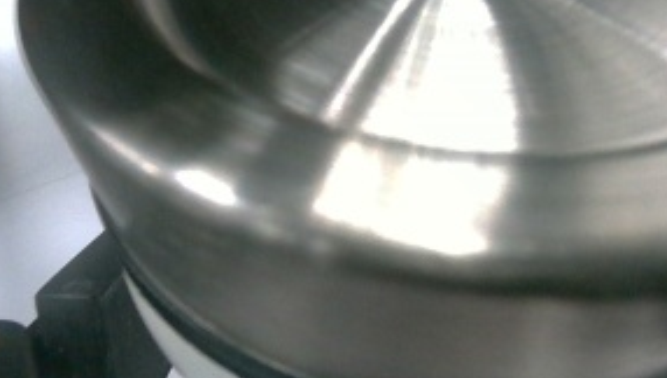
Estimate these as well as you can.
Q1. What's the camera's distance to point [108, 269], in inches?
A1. 2.9 inches.

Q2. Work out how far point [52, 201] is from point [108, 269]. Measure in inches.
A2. 7.1 inches.

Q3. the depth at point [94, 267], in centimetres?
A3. 7.4 centimetres.

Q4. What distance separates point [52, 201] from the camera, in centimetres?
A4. 22.9 centimetres.

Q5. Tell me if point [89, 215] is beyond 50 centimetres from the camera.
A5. Nope.

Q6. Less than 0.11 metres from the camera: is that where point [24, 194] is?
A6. Nope.

